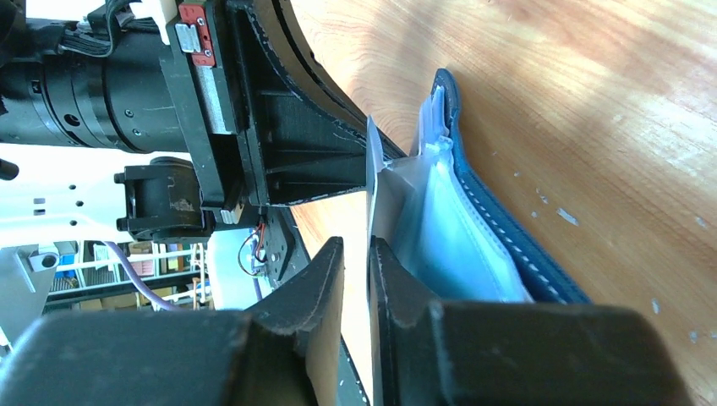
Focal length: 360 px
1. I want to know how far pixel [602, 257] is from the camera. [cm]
12.5
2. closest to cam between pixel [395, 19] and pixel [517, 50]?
pixel [517, 50]
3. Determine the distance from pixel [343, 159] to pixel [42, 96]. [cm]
12.7
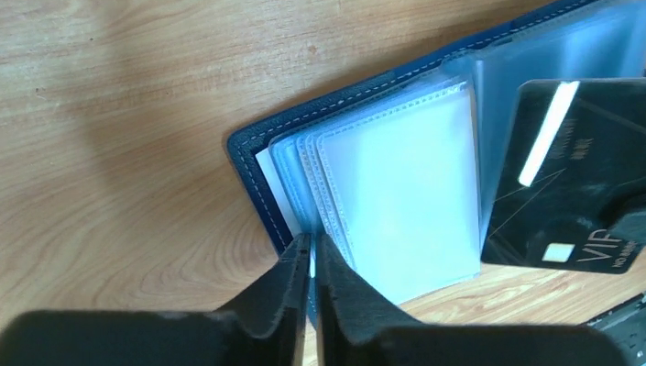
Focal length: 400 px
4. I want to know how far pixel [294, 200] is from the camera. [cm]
13.3
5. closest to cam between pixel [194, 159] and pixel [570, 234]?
pixel [194, 159]
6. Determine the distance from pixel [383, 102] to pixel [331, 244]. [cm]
4.8
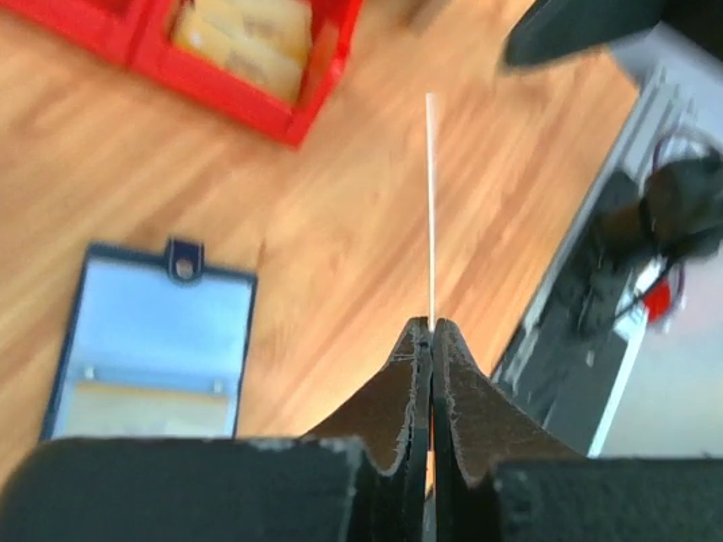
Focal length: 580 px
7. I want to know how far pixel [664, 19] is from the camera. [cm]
20.2
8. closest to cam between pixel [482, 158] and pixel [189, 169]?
pixel [189, 169]
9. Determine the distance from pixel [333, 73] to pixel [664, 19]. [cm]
24.2
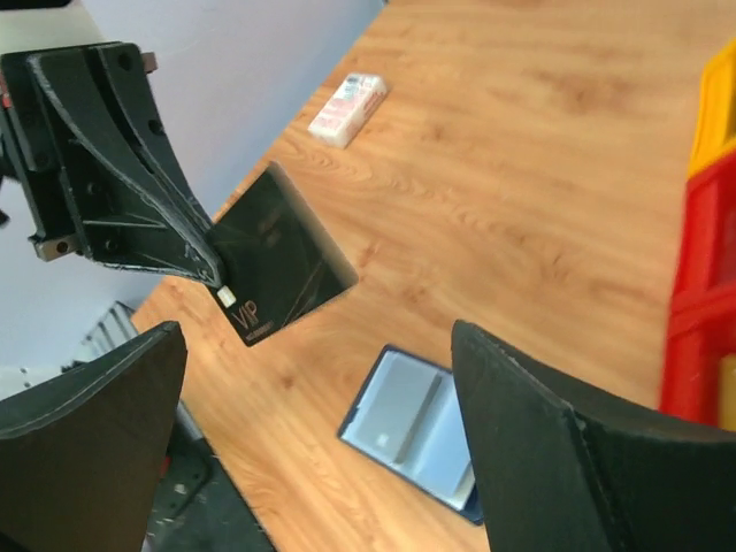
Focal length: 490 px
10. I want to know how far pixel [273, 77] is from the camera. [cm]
80.8
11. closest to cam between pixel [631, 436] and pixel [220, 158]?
pixel [631, 436]
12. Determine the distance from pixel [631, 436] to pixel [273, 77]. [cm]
84.3
